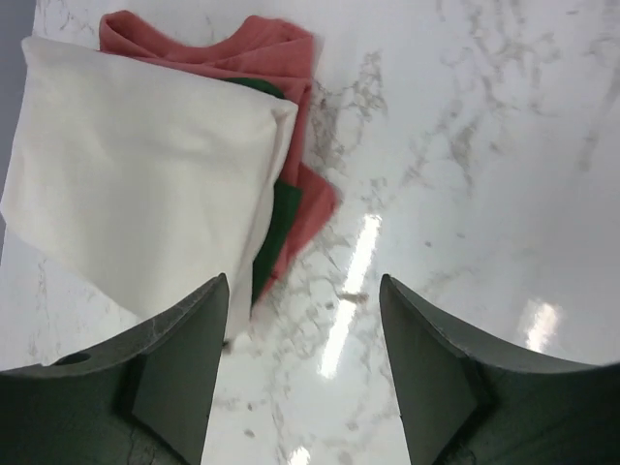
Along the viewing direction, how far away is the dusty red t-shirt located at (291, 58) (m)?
0.291 m

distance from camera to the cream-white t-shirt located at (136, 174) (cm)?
30.1 cm

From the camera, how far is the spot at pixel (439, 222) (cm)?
26.8 cm

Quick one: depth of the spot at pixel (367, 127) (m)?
0.286 m

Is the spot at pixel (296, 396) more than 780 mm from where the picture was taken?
No

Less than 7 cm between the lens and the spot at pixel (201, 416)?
No

